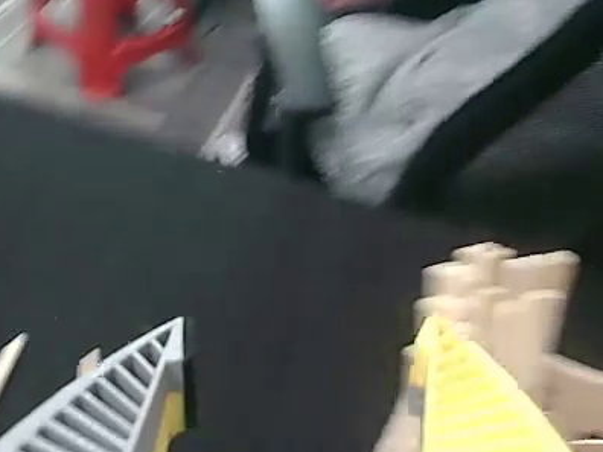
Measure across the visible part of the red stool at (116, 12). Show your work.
Physical span ≈ 38.5 cm
Edge pixels: (31, 12), (194, 12)
Span in the image = 194 − 31 = 163 px
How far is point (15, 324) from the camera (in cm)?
38.0
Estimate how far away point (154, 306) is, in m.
0.396
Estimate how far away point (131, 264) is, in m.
0.415
